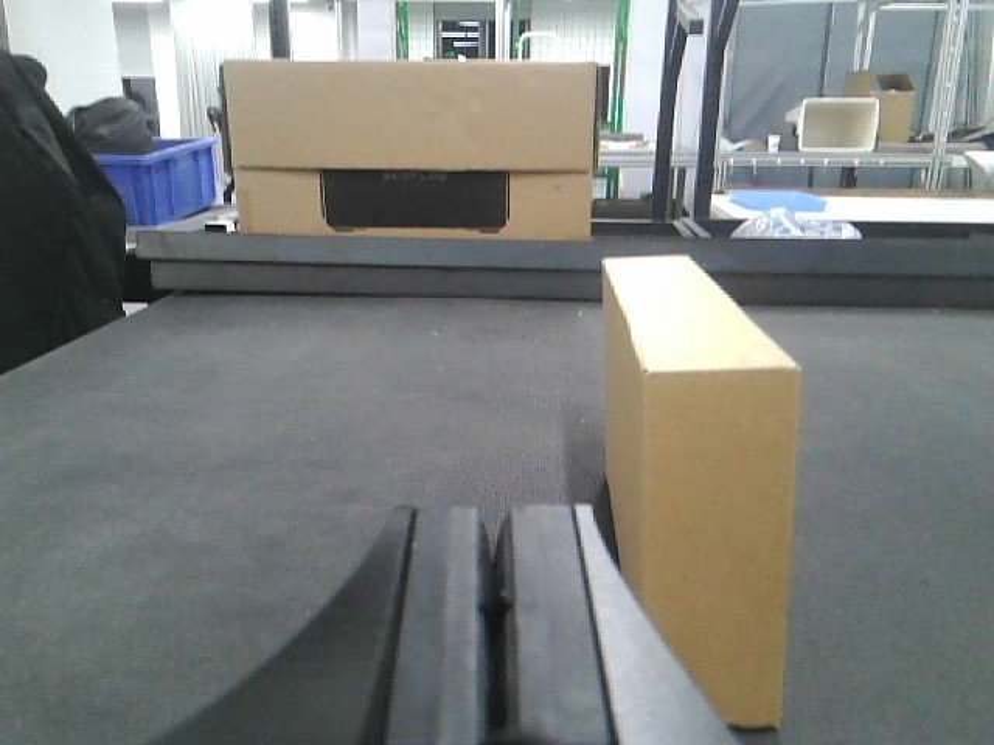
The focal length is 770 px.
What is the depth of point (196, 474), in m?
0.528
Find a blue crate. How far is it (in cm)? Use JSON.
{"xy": [157, 173], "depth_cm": 160.6}
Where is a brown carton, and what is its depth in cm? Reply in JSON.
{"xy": [412, 148], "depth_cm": 97.5}
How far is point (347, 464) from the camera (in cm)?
53.7
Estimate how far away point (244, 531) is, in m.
0.455
